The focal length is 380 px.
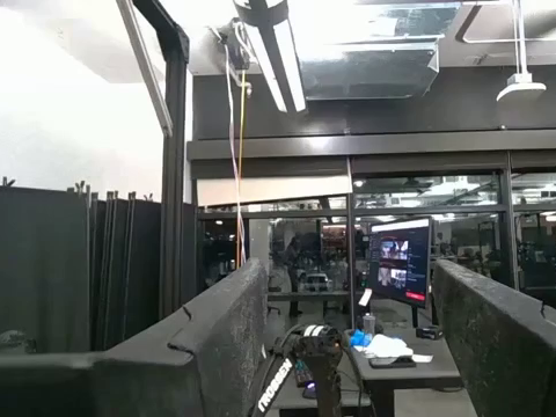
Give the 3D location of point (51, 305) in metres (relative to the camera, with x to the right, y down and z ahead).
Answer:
(-1.211, 0.522, 2.165)

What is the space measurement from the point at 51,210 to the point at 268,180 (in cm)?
183.4

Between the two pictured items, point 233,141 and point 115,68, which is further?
point 233,141

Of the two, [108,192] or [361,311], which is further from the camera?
[108,192]

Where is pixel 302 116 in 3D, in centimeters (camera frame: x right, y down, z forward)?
(24.4, -86.8, 353.5)

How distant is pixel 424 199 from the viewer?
3375 millimetres

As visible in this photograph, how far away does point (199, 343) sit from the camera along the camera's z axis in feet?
0.21

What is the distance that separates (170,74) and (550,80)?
365.9cm

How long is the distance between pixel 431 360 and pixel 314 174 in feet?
8.11

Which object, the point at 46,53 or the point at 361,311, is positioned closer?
the point at 361,311

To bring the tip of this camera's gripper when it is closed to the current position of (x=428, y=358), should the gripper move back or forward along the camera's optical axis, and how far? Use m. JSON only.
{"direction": "forward", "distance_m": 1.174}

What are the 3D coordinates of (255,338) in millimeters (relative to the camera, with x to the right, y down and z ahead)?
(-5, 32, 92)

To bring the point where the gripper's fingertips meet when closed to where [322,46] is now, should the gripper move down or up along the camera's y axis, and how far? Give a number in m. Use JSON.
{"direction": "up", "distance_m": 1.168}

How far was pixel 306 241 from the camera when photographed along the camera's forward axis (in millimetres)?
3641

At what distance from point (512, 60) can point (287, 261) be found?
2816 mm

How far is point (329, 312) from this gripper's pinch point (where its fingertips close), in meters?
3.56

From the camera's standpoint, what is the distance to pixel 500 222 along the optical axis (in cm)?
319.0

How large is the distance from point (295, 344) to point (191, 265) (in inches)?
98.55

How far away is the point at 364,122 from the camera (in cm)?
341.5

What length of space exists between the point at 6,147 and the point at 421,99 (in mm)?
3084

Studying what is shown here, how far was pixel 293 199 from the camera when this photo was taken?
144.07 inches

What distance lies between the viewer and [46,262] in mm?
2202

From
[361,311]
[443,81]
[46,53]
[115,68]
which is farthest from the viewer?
[443,81]

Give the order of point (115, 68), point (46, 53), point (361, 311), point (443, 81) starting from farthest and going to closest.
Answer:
point (443, 81), point (115, 68), point (46, 53), point (361, 311)

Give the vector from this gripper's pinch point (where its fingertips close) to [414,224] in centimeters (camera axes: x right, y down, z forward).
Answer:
(47.6, 3.8, 122.1)

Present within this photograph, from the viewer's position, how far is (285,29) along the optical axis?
1699 millimetres

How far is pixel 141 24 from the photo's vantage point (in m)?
0.77
